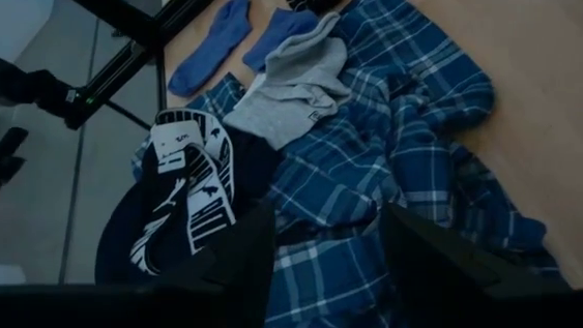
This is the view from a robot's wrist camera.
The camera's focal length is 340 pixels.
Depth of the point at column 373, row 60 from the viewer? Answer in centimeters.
30.3 centimeters
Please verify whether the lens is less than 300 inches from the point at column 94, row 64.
Yes
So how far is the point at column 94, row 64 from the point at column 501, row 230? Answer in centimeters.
358.4 centimeters
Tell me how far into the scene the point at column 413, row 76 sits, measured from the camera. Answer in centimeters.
27.6 centimeters
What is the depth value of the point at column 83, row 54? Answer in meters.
3.260 meters
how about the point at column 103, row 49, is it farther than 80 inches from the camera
Yes
